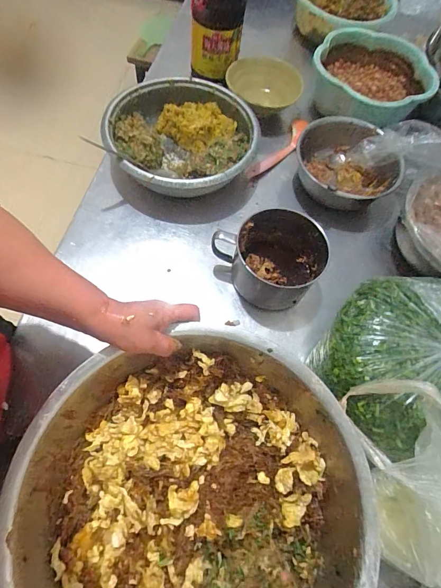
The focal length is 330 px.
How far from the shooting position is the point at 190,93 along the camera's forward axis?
2.324 ft

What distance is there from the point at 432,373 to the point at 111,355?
0.390 m

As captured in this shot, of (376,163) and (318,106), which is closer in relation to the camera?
(376,163)

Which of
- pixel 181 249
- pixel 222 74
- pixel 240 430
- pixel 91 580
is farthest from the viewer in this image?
pixel 222 74

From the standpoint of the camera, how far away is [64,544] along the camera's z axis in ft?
1.176

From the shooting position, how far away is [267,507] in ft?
1.321

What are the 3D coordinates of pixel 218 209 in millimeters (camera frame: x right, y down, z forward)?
(-4, -173, 668)

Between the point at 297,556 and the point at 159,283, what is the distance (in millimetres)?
427

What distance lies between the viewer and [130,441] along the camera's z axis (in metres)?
0.400

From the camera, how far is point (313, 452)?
41.2cm

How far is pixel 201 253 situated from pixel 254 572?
45.2 cm

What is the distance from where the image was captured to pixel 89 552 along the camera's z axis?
0.358 m

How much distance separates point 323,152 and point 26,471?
0.745 m

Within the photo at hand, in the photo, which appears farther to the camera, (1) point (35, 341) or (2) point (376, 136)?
(2) point (376, 136)

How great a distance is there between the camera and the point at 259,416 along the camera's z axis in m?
0.453

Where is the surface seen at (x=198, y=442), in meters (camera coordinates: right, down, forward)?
(-0.028, 0.189, 0.416)

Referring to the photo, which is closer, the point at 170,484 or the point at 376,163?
the point at 170,484

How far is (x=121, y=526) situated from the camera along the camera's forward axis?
1.230 feet

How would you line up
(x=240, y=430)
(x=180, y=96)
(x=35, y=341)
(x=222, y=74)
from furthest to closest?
(x=222, y=74) → (x=180, y=96) → (x=35, y=341) → (x=240, y=430)

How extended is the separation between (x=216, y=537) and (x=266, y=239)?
0.439m

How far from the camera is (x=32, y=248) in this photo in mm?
326

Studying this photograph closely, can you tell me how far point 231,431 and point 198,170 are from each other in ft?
1.492

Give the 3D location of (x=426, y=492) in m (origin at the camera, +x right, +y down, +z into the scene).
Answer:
(0.210, 0.202, 0.335)
